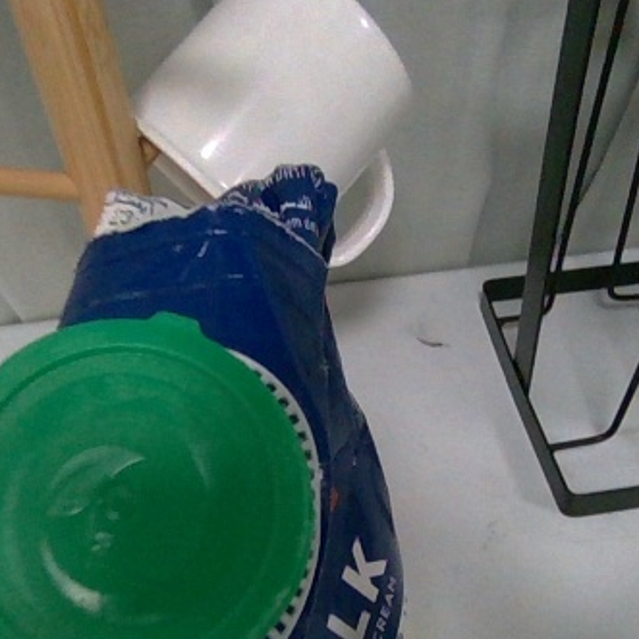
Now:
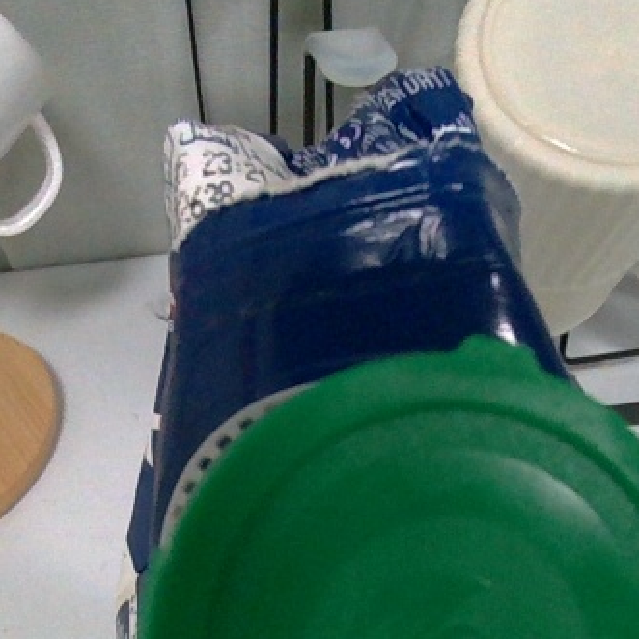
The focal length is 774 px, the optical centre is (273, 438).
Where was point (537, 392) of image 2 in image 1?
moved
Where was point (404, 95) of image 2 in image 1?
moved
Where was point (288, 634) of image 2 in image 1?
moved
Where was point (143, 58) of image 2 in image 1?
[451, 77]
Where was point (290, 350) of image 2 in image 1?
moved
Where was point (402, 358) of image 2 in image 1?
moved
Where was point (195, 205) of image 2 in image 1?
moved
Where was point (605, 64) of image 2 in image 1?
out of view
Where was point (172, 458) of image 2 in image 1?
on the gripper
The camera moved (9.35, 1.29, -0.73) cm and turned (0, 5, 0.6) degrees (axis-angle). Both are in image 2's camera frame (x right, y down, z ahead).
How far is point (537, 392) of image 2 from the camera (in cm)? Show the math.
Same point in image 1: it moved, so can't triangulate
Depth by eye ≈ 5.6 cm
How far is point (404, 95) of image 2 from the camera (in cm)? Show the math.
Same point in image 1: it moved, so can't triangulate
Depth by eye ≈ 7.0 cm
